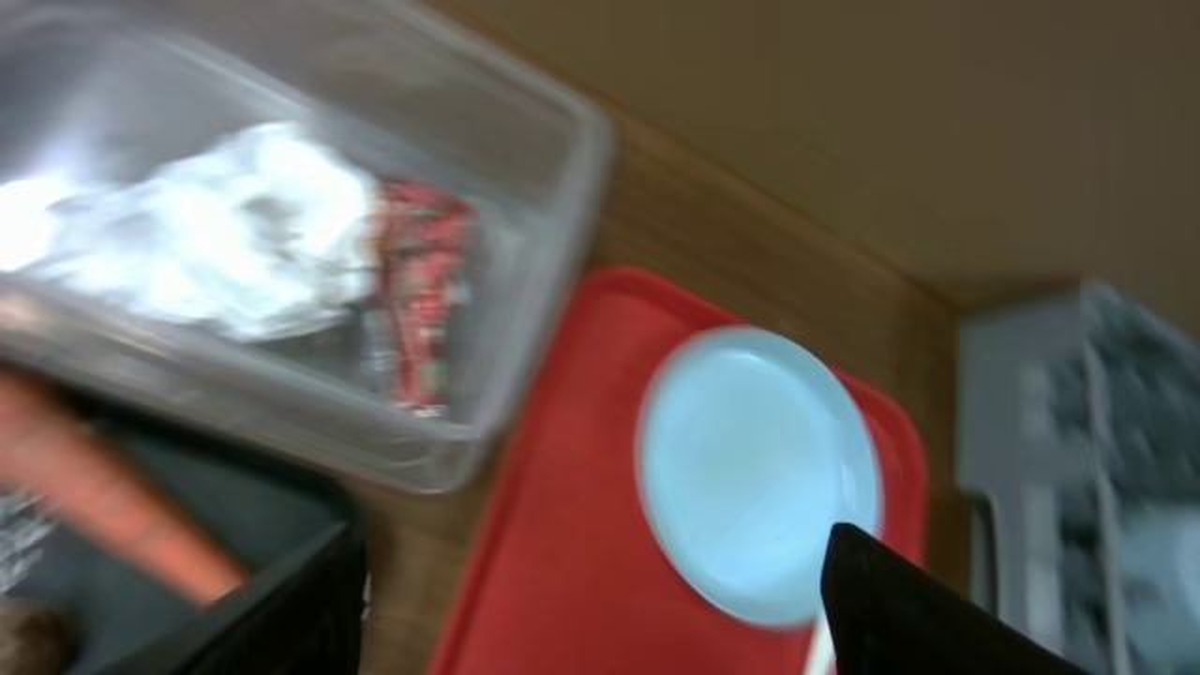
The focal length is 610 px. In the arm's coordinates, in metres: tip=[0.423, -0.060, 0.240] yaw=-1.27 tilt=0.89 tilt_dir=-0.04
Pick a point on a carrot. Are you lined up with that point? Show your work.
Carrot: pixel (57, 460)
Spot straight below the gripper: (411, 566)
Error right in the picture ~ -0.146 m
Error up in the picture ~ 0.038 m
Picture right, in the arm's axes = (cos(yaw), sin(yaw)) = (cos(-1.27), sin(-1.27)) = (0.296, -0.955)
Picture up, in the arm's axes = (-sin(yaw), cos(yaw)) = (0.955, 0.296)
Move = error right * picture right + error up * picture up = -0.146 * (0.296, -0.955) + 0.038 * (0.955, 0.296) = (-0.007, 0.151) m
Target = tip + move = (0.423, -0.060) + (-0.007, 0.151) = (0.416, 0.091) m
Distance to move = sqrt((-0.007)**2 + 0.151**2) = 0.151 m
Lined up (within 0.02 m)? 0.151 >= 0.02, so no
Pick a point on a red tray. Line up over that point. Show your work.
Red tray: pixel (582, 606)
Spot straight below the gripper: (411, 566)
Error right in the picture ~ 0.093 m
Error up in the picture ~ -0.020 m
Picture right, in the arm's axes = (cos(yaw), sin(yaw)) = (cos(-1.27), sin(-1.27)) = (0.296, -0.955)
Picture up, in the arm's axes = (-sin(yaw), cos(yaw)) = (0.955, 0.296)
Move = error right * picture right + error up * picture up = 0.093 * (0.296, -0.955) + (-0.020) * (0.955, 0.296) = (0.008, -0.095) m
Target = tip + move = (0.423, -0.060) + (0.008, -0.095) = (0.431, -0.155) m
Distance to move = sqrt(0.008**2 + (-0.095)**2) = 0.095 m
Lined up before moving (within 0.02 m)? 0.095 >= 0.02, so no
